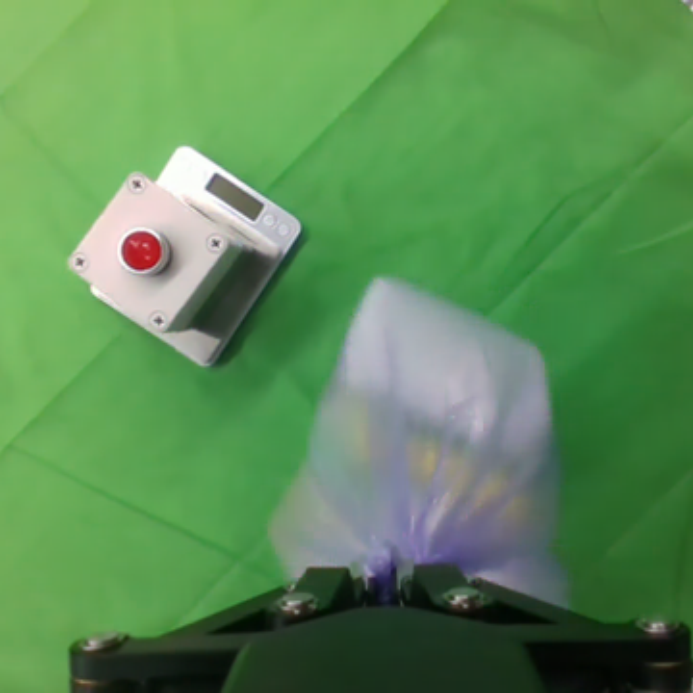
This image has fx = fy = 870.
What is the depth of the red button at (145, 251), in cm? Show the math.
True size ≈ 2.9 cm
Opposite edges: (120, 251), (168, 251)
Apparent size = 168 - 120 = 48 px
Depth = focal length × true size / apparent size = 870 × 2.9 / 48 = 52.6 cm
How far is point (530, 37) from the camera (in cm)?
61.8
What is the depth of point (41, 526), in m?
0.648
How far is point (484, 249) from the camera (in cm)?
62.7
